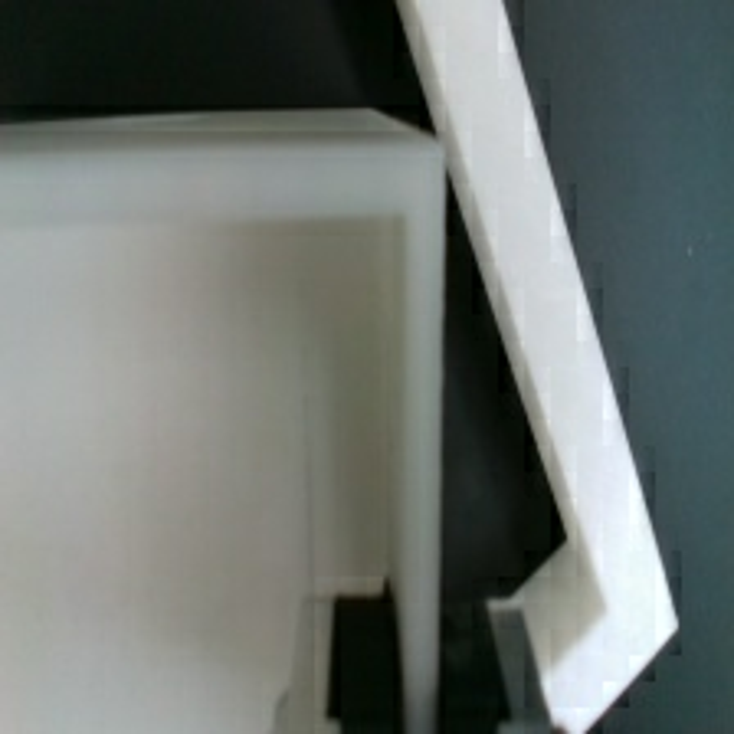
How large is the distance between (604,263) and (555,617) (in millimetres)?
73

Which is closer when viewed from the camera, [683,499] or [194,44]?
[194,44]

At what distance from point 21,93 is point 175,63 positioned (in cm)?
4.7

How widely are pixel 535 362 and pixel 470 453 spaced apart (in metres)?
0.04

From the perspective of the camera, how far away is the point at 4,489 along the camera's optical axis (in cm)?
9.3

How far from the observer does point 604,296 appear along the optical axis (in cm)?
18.4

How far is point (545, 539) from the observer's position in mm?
194

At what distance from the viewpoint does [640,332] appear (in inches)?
7.38

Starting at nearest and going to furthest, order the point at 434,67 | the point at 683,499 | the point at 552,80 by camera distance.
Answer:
the point at 434,67 → the point at 552,80 → the point at 683,499

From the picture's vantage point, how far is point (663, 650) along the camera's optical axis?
0.21m

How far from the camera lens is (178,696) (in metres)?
0.10

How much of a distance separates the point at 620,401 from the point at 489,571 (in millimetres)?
59

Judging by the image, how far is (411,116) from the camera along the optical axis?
0.17 meters

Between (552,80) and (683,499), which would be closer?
(552,80)

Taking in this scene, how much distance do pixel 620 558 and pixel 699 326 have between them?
58 millimetres

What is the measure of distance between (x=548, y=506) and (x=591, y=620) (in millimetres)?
26

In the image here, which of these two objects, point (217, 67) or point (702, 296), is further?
point (702, 296)

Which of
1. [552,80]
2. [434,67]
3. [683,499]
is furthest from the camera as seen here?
[683,499]

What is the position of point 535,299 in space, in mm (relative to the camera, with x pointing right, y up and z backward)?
(50, 11, -158)

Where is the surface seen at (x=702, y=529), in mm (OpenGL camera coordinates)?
(128, -37, -202)

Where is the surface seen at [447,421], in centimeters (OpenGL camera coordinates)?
(2.7, -1.2, -18.4)

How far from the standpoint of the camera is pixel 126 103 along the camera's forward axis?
16.2 centimetres

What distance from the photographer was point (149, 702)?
100 millimetres
